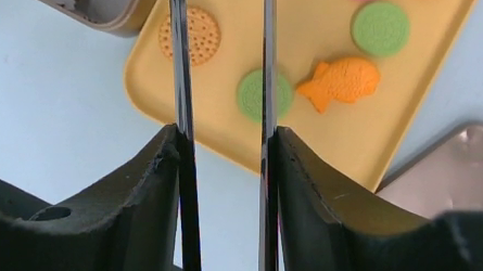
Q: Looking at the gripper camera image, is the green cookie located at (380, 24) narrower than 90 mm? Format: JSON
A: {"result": true}
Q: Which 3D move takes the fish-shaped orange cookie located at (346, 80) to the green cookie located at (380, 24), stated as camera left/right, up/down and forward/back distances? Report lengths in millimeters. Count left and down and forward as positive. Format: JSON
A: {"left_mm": -28, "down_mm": -44, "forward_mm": 7}
